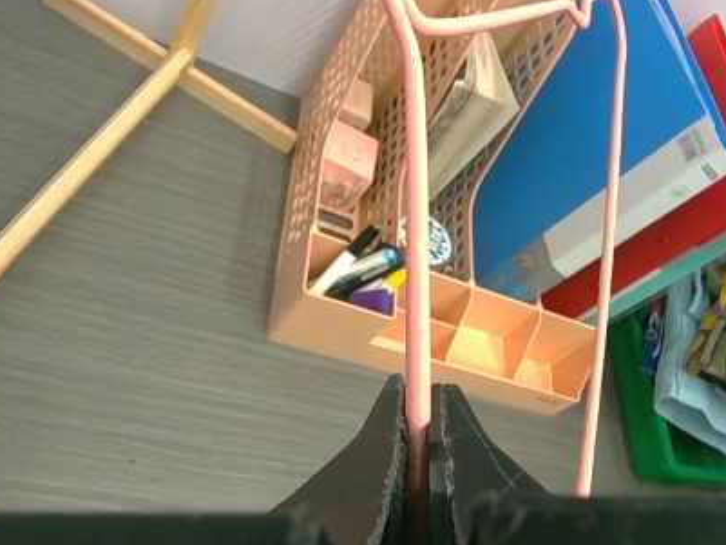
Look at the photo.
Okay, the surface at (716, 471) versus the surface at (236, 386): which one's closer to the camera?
The surface at (236, 386), by the look of it.

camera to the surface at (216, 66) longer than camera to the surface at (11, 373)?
Yes.

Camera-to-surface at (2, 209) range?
Around 23.6 in.

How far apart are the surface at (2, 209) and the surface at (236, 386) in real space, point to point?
Around 9.1 in, point to point.

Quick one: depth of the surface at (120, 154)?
I'd estimate 26.7 in.

